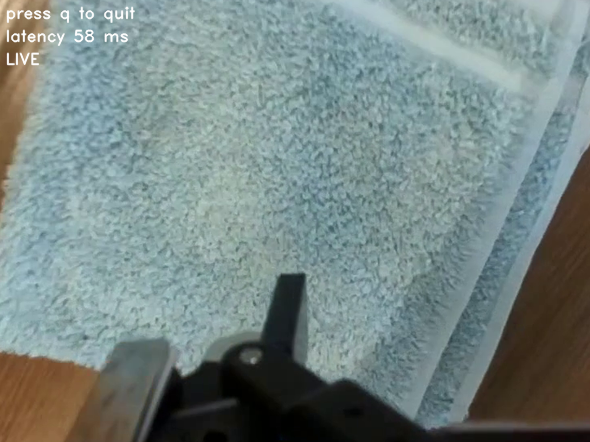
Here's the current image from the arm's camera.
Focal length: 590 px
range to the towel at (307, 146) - 0.201 m.
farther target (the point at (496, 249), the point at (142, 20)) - The point at (496, 249).
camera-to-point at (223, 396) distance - 0.113 m.
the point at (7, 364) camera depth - 0.233 m.
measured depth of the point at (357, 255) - 0.216 m.
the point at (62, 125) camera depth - 0.190 m.
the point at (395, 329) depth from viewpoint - 0.228 m.
